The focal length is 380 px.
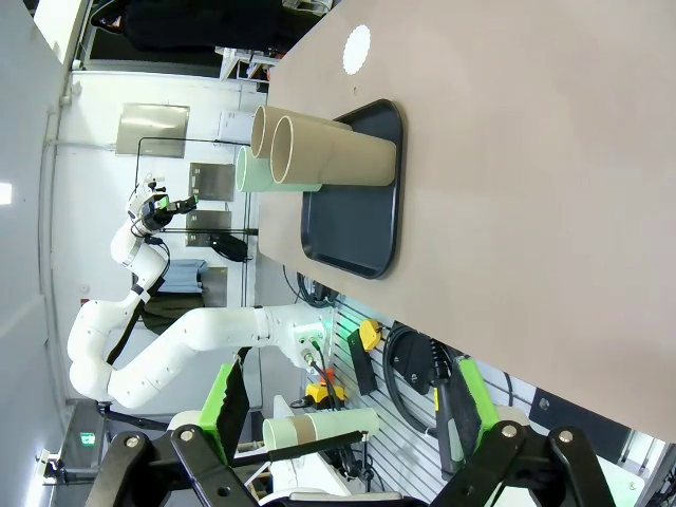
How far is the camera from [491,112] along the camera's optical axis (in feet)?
1.168

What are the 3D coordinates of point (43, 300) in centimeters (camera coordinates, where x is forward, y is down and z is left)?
(319.7, 36.4, 314.8)

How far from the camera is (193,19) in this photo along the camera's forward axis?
1.821 m

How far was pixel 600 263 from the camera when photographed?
258 millimetres

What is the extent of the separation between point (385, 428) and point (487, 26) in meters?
0.776

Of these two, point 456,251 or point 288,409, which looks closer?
point 456,251

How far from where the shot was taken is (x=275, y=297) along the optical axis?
153.57 inches

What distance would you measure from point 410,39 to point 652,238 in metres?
0.416

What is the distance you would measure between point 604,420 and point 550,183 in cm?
28.7

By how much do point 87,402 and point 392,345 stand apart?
4813 millimetres

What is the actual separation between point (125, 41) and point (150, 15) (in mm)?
2466

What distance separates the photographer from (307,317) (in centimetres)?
104.2

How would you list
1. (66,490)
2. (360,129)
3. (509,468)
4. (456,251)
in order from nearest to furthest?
(509,468) < (456,251) < (360,129) < (66,490)

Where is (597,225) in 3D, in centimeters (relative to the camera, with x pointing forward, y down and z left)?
(26.0, -3.3, -20.8)

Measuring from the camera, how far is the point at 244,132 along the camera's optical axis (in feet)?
13.515

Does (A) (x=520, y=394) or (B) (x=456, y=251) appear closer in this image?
(B) (x=456, y=251)

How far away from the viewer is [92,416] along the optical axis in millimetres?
3844

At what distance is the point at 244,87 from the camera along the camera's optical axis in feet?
13.423

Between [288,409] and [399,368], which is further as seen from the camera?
[288,409]

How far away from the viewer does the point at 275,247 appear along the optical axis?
102.2 cm

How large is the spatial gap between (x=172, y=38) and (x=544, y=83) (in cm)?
241.0

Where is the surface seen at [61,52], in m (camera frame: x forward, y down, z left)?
(2.854, -2.308, 2.998)

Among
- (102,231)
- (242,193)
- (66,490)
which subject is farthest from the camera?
(242,193)
